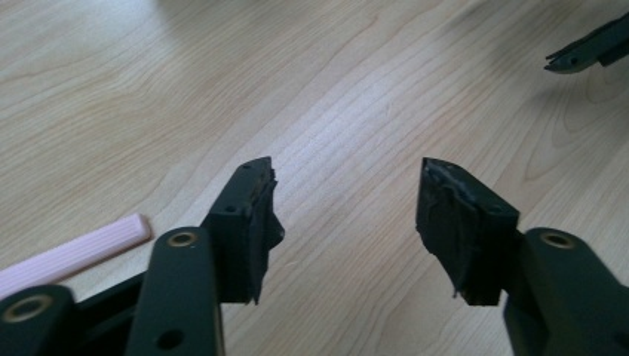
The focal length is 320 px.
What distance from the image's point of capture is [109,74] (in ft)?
0.548

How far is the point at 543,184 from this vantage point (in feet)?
0.557

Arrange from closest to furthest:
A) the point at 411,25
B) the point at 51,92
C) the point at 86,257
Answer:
the point at 86,257 → the point at 51,92 → the point at 411,25

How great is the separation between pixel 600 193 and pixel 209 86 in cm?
21.7

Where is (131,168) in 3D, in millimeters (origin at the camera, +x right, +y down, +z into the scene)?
(-86, -4, 151)

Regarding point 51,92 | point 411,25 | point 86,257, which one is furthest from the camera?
point 411,25

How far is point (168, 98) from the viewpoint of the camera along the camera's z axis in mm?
165

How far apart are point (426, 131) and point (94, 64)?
7.10 inches

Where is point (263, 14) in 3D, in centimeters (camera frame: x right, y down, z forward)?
(-3.0, -9.7, 19.1)

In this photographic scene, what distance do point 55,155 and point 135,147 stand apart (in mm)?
36

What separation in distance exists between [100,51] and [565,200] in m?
0.260

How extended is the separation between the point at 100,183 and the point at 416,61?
0.591 ft

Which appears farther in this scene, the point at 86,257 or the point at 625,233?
the point at 625,233

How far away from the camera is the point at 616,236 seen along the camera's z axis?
16.4cm

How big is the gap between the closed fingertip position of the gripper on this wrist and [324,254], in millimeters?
45

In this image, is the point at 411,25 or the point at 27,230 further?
the point at 411,25

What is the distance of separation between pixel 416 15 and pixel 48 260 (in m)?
0.236

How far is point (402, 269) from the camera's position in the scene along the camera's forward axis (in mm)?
147

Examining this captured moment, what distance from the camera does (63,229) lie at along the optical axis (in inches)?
5.49

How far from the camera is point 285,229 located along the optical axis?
149 mm

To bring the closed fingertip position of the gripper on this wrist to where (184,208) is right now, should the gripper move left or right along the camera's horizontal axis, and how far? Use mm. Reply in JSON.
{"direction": "left", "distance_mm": 70}

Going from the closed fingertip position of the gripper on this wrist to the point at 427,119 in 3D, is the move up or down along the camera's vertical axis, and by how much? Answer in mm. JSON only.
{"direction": "up", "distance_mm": 39}

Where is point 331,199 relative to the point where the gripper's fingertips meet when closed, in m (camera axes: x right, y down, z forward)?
(-0.002, 0.004, 0.043)

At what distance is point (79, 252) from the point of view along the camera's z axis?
137 millimetres

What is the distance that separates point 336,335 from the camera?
0.136 m

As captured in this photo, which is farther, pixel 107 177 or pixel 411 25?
pixel 411 25

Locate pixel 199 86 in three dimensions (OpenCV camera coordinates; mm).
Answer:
(-60, -48, 170)
